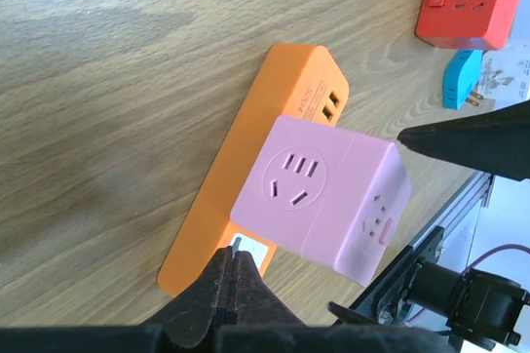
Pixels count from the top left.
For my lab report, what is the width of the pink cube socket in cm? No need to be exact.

Probably around 8cm.

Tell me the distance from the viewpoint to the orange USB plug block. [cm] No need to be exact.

The orange USB plug block sits about 20cm away.

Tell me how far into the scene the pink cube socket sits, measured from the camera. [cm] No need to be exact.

About 16cm from the camera.

